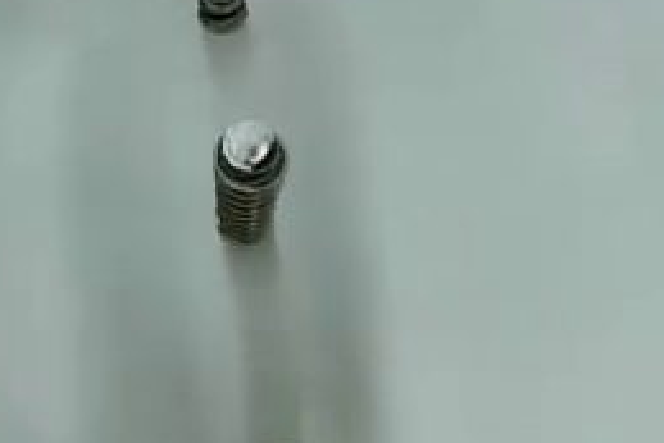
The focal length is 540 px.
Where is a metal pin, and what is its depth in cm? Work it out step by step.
Location: (249, 160)
Edge pixels: (216, 183), (280, 183)
Apparent span = 280 − 216 = 64 px
True span ≈ 1.3 cm
Distance from the camera = focal length × true span / apparent span = 540 × 1.3 / 64 = 11.0 cm
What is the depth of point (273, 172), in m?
0.106
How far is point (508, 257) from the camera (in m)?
0.166
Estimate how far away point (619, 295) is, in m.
0.169
